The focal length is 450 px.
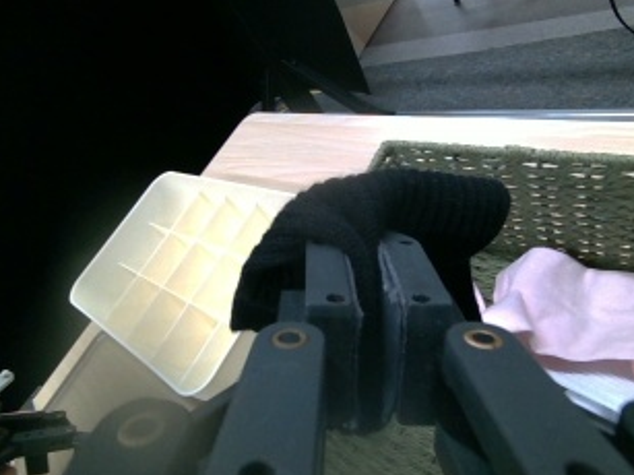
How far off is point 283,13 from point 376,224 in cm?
148.6

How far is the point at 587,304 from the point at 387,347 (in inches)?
10.05

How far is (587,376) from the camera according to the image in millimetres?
262

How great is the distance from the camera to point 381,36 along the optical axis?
6.384 feet

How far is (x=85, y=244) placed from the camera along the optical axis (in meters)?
1.364

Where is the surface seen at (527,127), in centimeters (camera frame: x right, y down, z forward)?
(20.0, -10.5, 42.3)

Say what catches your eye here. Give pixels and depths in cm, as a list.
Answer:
- divider box [170, 292]: 48.4 cm
- basket [606, 199]: 25.7 cm
- black sock [378, 213]: 11.7 cm

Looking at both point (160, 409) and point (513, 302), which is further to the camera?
point (513, 302)

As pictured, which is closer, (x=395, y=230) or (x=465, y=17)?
(x=395, y=230)

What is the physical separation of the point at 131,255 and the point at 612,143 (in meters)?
0.529

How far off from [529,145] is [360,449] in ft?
0.992

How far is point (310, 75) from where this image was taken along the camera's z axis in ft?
5.159

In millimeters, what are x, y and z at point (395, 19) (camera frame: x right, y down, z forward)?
(345, -958, 1963)

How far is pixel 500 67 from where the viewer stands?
145.2cm

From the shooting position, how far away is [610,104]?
116.2cm

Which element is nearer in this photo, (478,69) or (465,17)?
(478,69)

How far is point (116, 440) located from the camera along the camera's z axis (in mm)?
55

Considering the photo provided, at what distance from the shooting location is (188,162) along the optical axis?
157.5cm
